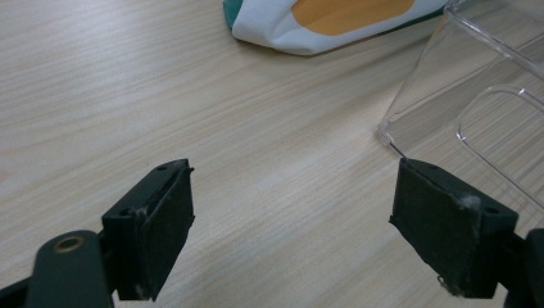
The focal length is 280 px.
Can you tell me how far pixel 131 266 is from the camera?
6.5 centimetres

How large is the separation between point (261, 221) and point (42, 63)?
0.187 metres

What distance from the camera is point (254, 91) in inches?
7.46

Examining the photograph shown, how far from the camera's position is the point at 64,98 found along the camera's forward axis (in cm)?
17.4

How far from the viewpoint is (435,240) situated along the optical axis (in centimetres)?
7.5

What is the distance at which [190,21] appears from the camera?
0.757ft

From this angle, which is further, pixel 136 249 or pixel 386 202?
pixel 386 202

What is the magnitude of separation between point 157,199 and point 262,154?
0.304 ft

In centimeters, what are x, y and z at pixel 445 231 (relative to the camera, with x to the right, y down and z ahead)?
(4.4, 2.0, 7.1)

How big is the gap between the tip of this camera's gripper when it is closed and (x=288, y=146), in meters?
0.054

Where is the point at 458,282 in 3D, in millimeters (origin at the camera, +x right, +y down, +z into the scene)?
(45, 31, 67)

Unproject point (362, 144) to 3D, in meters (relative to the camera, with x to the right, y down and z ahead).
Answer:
(0.055, -0.006, 0.171)

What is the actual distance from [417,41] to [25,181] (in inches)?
11.45

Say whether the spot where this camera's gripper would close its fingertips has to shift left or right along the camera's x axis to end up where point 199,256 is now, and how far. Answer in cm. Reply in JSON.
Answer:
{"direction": "left", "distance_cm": 4.3}

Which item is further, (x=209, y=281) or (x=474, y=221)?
(x=209, y=281)

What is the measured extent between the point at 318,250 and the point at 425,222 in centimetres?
6.4

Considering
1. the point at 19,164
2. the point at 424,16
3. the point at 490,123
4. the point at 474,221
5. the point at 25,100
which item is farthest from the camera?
the point at 424,16

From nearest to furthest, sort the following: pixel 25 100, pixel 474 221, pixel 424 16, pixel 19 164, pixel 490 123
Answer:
1. pixel 474 221
2. pixel 490 123
3. pixel 19 164
4. pixel 25 100
5. pixel 424 16

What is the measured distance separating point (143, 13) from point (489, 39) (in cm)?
24.1

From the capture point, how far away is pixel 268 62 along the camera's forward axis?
208 mm

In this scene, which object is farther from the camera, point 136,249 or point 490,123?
point 490,123

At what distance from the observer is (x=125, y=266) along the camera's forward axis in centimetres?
6.5

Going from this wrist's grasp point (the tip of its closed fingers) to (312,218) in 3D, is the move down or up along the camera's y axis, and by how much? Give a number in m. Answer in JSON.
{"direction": "down", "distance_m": 0.025}

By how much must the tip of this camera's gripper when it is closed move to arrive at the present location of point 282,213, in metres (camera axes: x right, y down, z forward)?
(-0.004, 0.023, 0.029)

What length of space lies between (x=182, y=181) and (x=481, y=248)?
0.265 ft

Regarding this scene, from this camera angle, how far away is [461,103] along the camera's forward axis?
0.122m

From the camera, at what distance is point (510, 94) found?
0.338 ft
